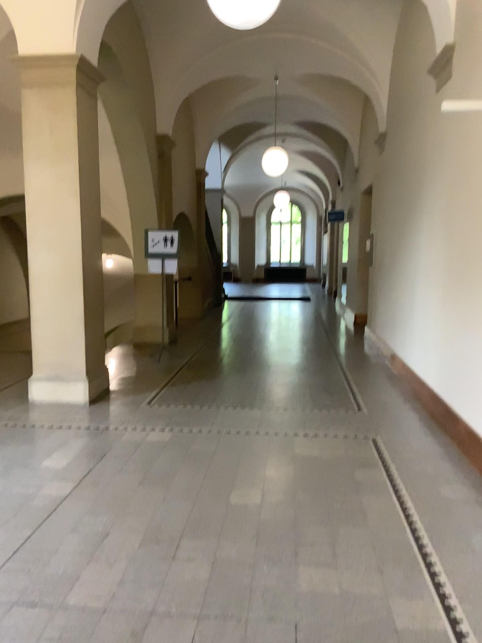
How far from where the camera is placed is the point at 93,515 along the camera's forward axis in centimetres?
320

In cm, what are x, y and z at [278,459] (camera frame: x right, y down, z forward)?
(30, 112, 412)

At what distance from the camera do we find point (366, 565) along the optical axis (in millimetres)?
2705

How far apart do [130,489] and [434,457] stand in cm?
232

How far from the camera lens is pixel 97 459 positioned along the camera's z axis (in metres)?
4.08

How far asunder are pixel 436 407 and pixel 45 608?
11.4ft

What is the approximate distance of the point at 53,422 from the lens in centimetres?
491

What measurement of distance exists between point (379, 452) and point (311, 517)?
1291 millimetres

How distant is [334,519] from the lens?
10.4 feet

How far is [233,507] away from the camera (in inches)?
131

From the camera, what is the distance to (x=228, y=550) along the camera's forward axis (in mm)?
2828

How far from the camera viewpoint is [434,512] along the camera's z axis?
3277 mm

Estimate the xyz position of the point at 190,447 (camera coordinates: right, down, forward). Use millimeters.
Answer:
(-403, 1086, 4375)

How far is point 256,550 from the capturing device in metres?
2.83

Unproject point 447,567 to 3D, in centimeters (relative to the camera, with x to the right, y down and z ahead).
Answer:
(104, 128, 269)
